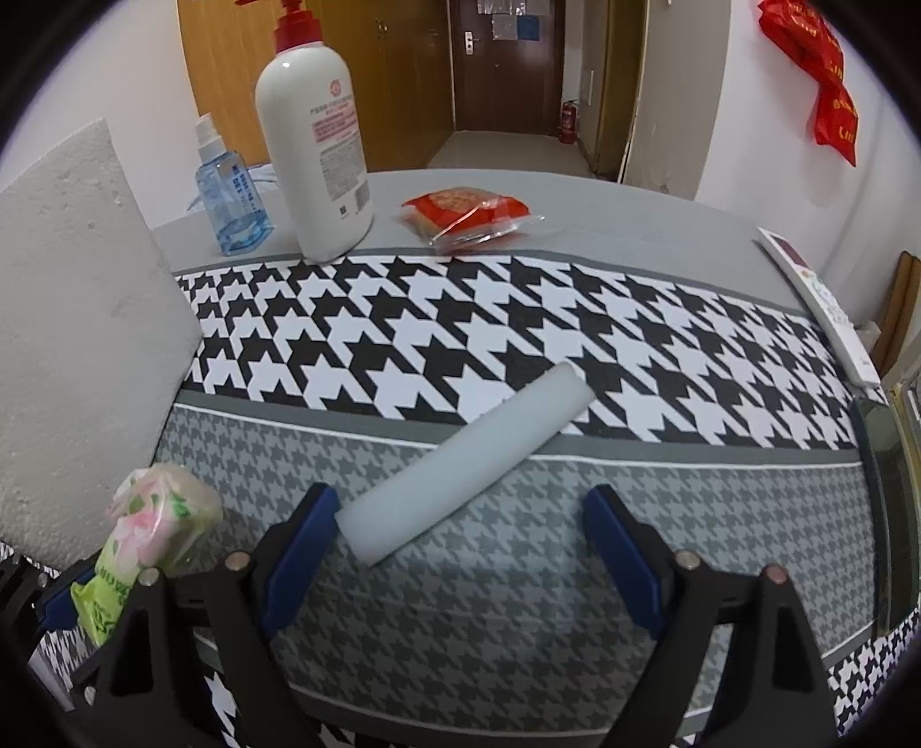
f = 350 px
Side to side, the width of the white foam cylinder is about 2 cm.
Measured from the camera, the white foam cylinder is 11 cm away.
